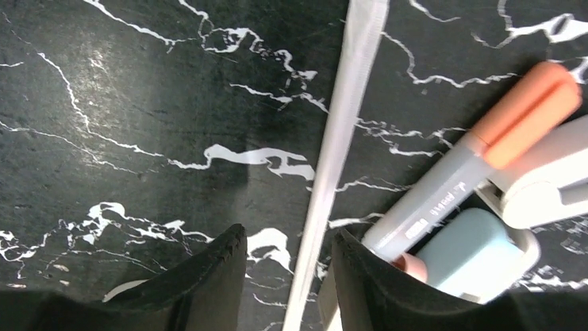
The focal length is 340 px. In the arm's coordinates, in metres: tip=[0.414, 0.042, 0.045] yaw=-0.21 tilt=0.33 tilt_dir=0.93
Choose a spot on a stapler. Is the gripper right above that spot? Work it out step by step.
Stapler: at (559, 184)
Going straight down, the gripper lands at: (280, 200)
Offset right in the picture ≈ 0.124 m
Offset up in the picture ≈ 0.016 m
Picture right, in the arm's axes = (cos(yaw), sin(yaw)) = (cos(-0.21), sin(-0.21)) = (0.978, -0.208)
Picture up, in the arm's axes = (-sin(yaw), cos(yaw)) = (0.208, 0.978)
Move = offset right * picture right + offset up * picture up = 0.124 * (0.978, -0.208) + 0.016 * (0.208, 0.978) = (0.125, -0.010) m
Target = tip + move = (0.414, 0.042) + (0.125, -0.010) = (0.539, 0.032) m
Length of the move = sqrt(0.125^2 + (-0.010)^2) = 0.125 m
Lined up (within 0.02 m)? 0.125 >= 0.02, so no
